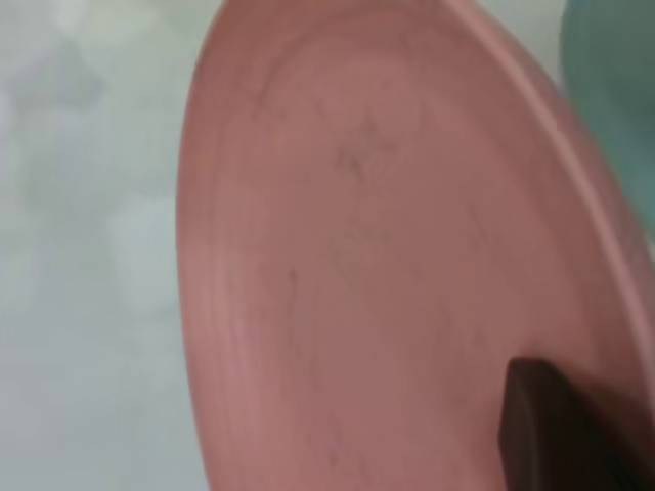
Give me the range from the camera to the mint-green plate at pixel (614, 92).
about 24.3 centimetres
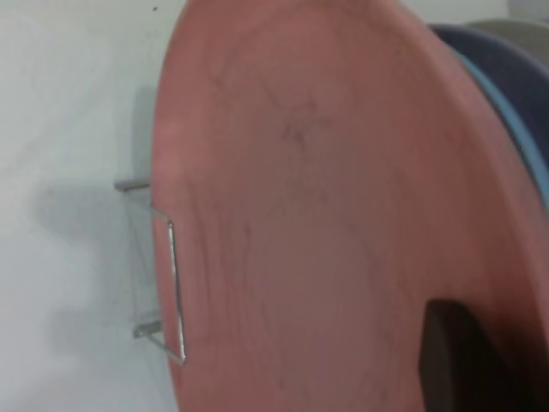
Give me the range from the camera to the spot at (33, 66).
about 28.6 centimetres
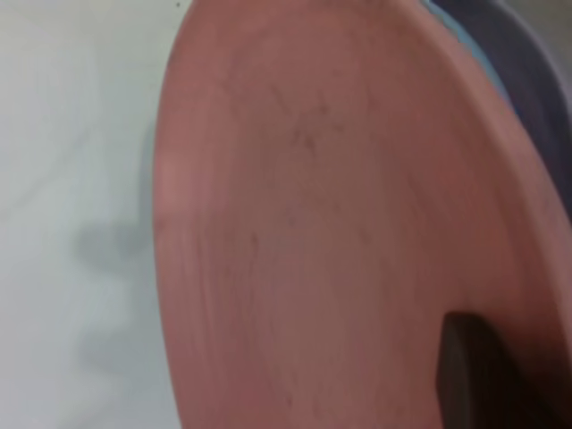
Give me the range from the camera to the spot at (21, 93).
about 33.5 centimetres
